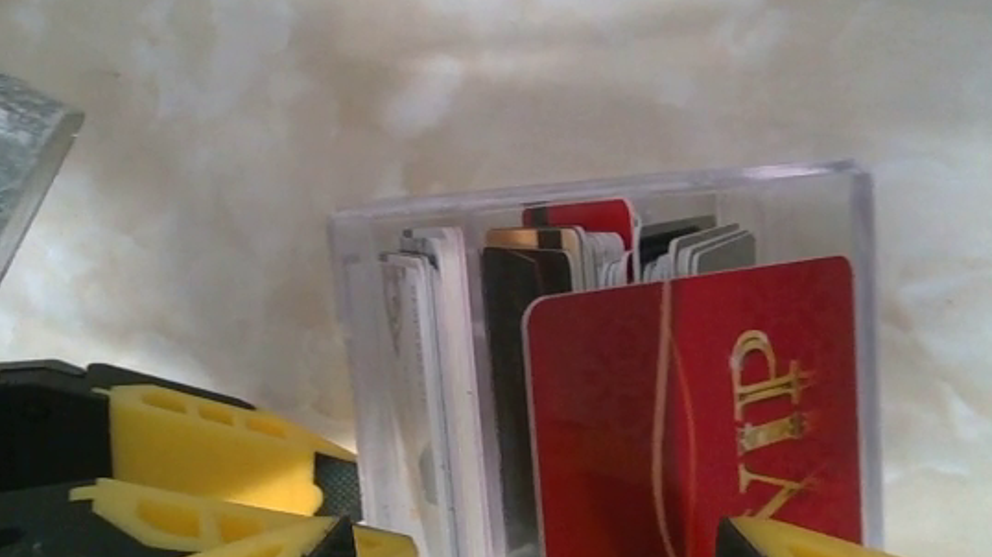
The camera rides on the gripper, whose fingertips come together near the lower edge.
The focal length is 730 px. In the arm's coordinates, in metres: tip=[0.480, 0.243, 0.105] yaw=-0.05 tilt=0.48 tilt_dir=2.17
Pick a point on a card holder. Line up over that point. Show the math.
Card holder: pixel (447, 279)
Where the gripper would land: (551, 530)
Gap right in the image ≈ -0.029 m
Gap up in the image ≈ 0.033 m
Image right, in the arm's axes = (cos(yaw), sin(yaw)) = (cos(-0.05), sin(-0.05)) = (0.999, -0.050)
Image up, in the arm's axes = (-sin(yaw), cos(yaw)) = (0.050, 0.999)
Move = gap right × image right + gap up × image up = -0.029 × (0.999, -0.050) + 0.033 × (0.050, 0.999) = (-0.027, 0.034) m
New position = tip + move = (0.480, 0.243) + (-0.027, 0.034) = (0.453, 0.277) m
Length of the move = √((-0.027)² + 0.034²) = 0.043 m
Lined up before the move (within 0.02 m)? 0.043 ≥ 0.02, so no
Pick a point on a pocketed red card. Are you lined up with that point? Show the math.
Pocketed red card: pixel (692, 399)
Where the gripper would land: (551, 530)
Gap right in the image ≈ 0.018 m
Gap up in the image ≈ 0.017 m
Image right, in the arm's axes = (cos(yaw), sin(yaw)) = (cos(-0.05), sin(-0.05)) = (0.999, -0.050)
Image up, in the arm's axes = (-sin(yaw), cos(yaw)) = (0.050, 0.999)
Move = gap right × image right + gap up × image up = 0.018 × (0.999, -0.050) + 0.017 × (0.050, 0.999) = (0.019, 0.016) m
New position = tip + move = (0.480, 0.243) + (0.019, 0.016) = (0.499, 0.259) m
Length of the move = √(0.019² + 0.016²) = 0.025 m
Lined up (within 0.02 m)? 0.025 ≥ 0.02, so no
